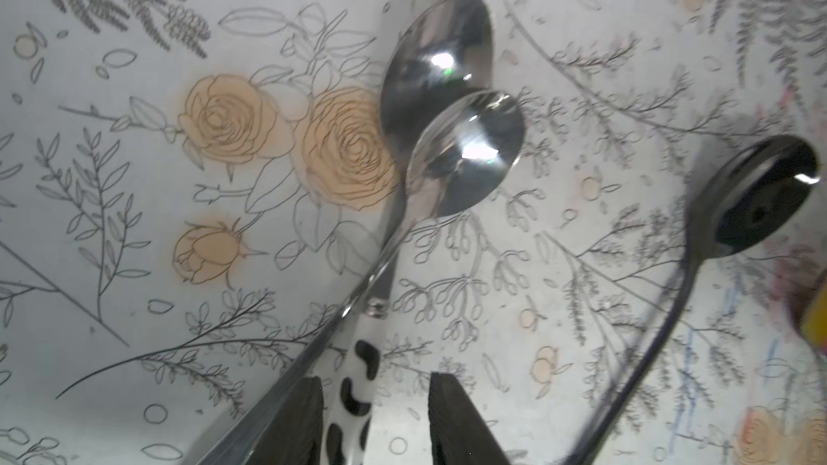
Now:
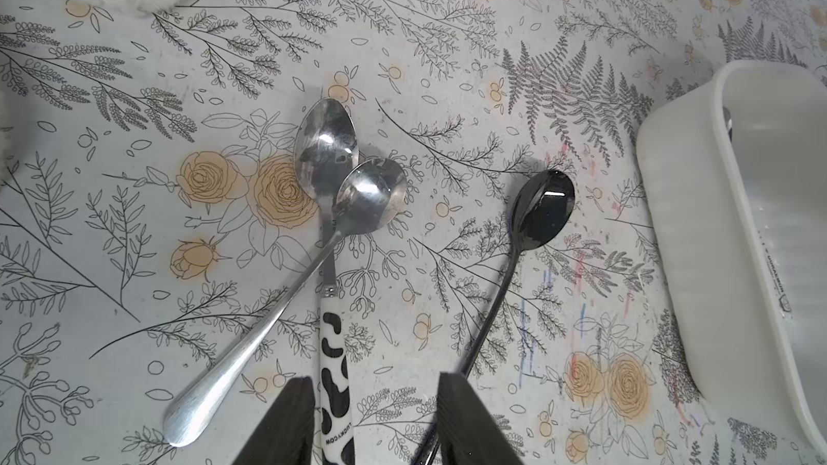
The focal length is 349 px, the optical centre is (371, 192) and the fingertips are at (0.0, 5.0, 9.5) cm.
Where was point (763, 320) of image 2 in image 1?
out of view
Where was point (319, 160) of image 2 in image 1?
[416, 98]
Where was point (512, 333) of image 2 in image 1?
[669, 378]
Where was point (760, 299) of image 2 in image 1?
out of view
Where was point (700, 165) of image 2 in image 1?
out of view
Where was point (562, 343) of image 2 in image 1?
[737, 393]
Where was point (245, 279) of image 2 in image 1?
[287, 287]
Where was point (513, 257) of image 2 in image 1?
[692, 268]
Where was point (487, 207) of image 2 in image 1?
[658, 188]
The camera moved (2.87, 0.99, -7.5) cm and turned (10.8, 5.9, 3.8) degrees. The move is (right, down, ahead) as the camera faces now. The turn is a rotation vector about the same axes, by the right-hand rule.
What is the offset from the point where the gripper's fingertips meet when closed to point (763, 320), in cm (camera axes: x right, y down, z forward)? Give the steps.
Same point in image 1: out of view, so can't triangulate
Depth: about 20.7 cm
Right of the camera: about 23.4 cm
Down from the camera: about 7.1 cm
From the fingertips = (right, down, depth) - fingertips = (23.4, 7.1, 20.7) - (0.0, 5.0, 9.5) = (23.4, 2.1, 11.2) cm
Is that point where the fingertips would close? no
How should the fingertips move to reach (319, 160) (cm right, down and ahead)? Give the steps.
Same point in image 1: (416, 98)
Lens distortion: small
Corrected for the turn = (416, 98) rotated by (-10.8, -5.9, -3.8) degrees = (375, 165)
Disparity in x = 375 - 319 = 56 px
Pixels from centre = 375 - 371 = 4 px
Depth = (focal length * move right - pixels from centre * move ahead) / disparity = (349 * 2.87 - 4 * (-7.5)) / 56 = (1001.63 - (-30)) / 56 = 1031.63 / 56 = 18.4 cm
Right of the camera = (x - centre x) * depth / focal length = (319 - 371) * 18.4 / 349 = -2.7 cm
Down from the camera = (y - centre y) * depth / focal length = (160 - 192) * 18.4 / 349 = -1.7 cm
From the fingertips = (right, down, depth) - fingertips = (-2.7, -1.7, 18.4) - (0.0, 5.0, 9.5) = (-2.7, -6.7, 8.9) cm
Is that point where the fingertips would close? no
